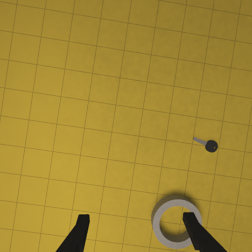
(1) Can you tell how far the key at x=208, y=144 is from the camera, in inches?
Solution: 16.0 in
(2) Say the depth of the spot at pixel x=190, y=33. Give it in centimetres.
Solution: 40.6 cm
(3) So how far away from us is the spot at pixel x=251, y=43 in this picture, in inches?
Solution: 16.2 in
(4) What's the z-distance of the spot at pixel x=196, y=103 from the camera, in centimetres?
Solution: 40.8 cm
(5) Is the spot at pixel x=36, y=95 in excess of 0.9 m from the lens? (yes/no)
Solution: no
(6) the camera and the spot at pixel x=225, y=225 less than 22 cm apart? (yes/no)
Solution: no
